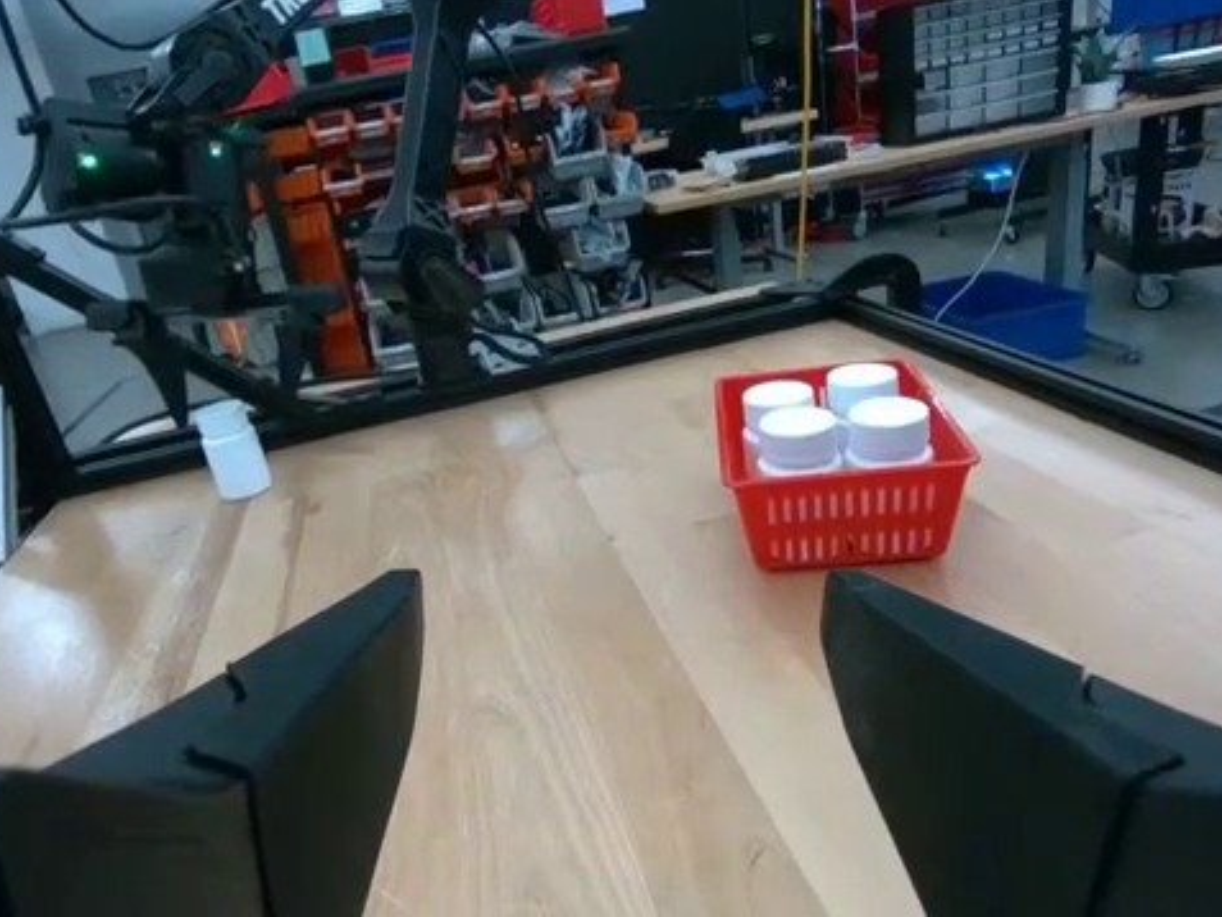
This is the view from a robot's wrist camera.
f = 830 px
To bring the basket located at (851,518) to the middle of the view, should the viewport pan right or left?
1. right
2. left
1.
To move the small white cylinder located at (885,418) closer to the middle of the picture, which way would it have to go, left or right?
1. right
2. left
2.
Which side should I shove the basket located at (851,518) from, left or right, so it slides out of the frame across the closer side edge?
1. left
2. right
1.
